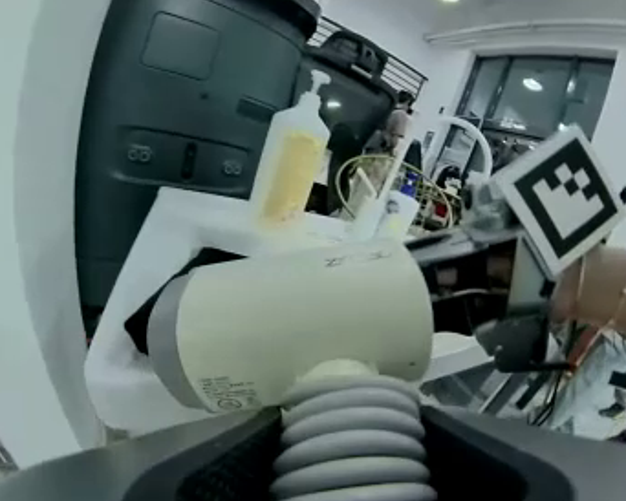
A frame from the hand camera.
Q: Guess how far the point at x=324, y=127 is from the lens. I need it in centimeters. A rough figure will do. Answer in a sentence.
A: The distance from the camera to the point at x=324, y=127 is 49 centimeters.
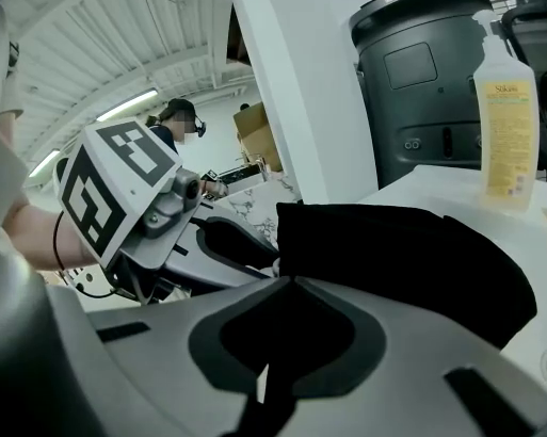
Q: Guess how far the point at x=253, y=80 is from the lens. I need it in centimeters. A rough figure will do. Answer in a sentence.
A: The distance from the camera to the point at x=253, y=80 is 269 centimeters.
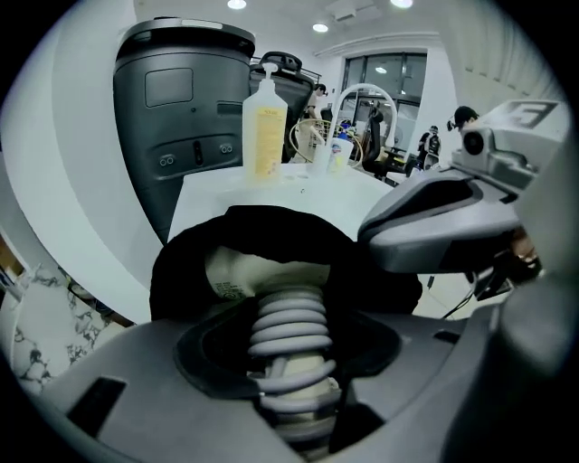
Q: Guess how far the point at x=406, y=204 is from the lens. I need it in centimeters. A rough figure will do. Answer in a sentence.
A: The distance from the camera to the point at x=406, y=204 is 7 centimeters.
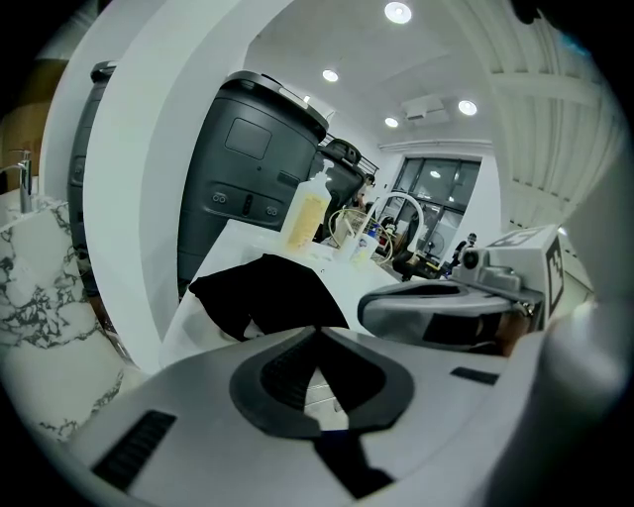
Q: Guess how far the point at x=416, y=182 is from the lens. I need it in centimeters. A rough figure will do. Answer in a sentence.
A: The distance from the camera to the point at x=416, y=182 is 523 centimeters.
